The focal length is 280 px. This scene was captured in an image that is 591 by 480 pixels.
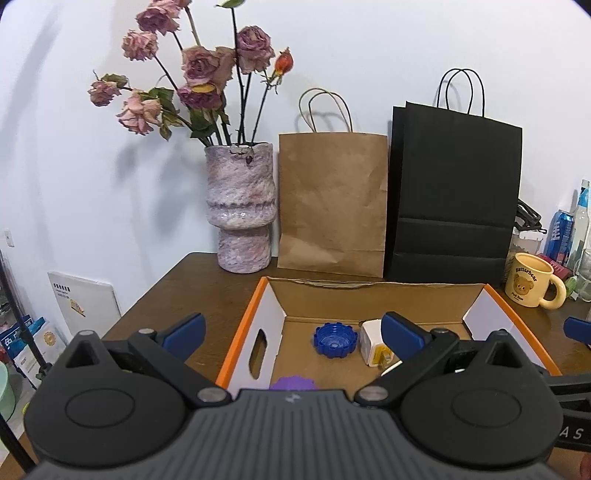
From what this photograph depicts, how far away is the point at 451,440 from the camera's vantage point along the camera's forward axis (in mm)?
39

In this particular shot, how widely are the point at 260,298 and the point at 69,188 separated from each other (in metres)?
0.768

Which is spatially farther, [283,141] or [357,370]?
[283,141]

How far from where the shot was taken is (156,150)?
22.23 inches

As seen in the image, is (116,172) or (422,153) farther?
(116,172)

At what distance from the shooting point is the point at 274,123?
514 millimetres

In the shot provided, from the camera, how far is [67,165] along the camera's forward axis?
60.6 cm

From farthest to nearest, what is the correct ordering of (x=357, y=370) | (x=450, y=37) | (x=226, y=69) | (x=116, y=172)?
(x=116, y=172) → (x=450, y=37) → (x=226, y=69) → (x=357, y=370)

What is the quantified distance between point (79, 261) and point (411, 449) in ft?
3.339

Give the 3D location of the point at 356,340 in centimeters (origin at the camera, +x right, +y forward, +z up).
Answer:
(7.6, 31.4, -11.3)

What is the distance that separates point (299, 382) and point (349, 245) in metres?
0.299

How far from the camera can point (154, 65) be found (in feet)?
1.581

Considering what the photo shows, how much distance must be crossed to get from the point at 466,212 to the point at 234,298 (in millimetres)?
427

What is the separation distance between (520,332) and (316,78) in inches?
21.30

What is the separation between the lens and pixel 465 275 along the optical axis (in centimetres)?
45.1

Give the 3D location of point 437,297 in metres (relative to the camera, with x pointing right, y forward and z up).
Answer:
(0.202, 0.346, -0.072)

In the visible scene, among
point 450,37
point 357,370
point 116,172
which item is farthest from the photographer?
point 116,172

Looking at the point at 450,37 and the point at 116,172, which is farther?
the point at 116,172

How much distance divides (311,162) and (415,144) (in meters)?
0.188

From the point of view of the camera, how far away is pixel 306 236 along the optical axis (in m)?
0.526

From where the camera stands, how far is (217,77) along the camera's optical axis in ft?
1.046

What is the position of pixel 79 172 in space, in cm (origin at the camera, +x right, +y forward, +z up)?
(-63.0, 61.0, 21.6)

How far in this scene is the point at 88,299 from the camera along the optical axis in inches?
30.27
